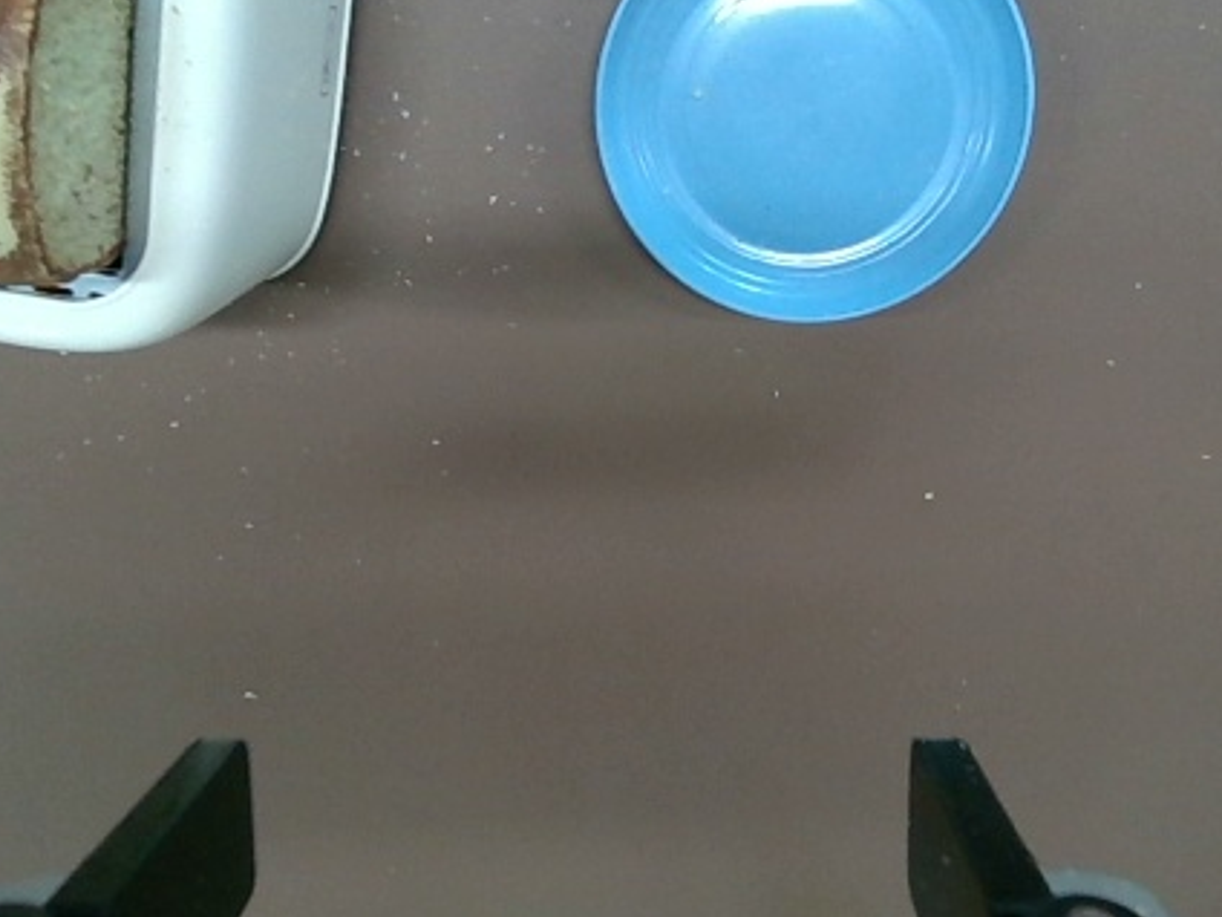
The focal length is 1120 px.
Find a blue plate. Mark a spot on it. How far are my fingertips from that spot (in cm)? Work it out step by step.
Where the fingertips would meet: pixel (585, 763), depth ~ 16.4 cm
Blue plate: pixel (814, 90), depth ~ 52.1 cm
Forward = object depth - fingertip depth = 52.1 - 16.4 = 35.7 cm
Right of the fingertips ~ 8.4 cm
Down from the fingertips ~ -17.9 cm
Total distance = sqrt(forward**2 + right**2 + down**2) = sqrt(35.7**2 + 8.4**2 + (-17.9)**2) = 40.8 cm
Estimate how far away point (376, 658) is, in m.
0.60
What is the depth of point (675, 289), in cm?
55.2
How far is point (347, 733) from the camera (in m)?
0.61
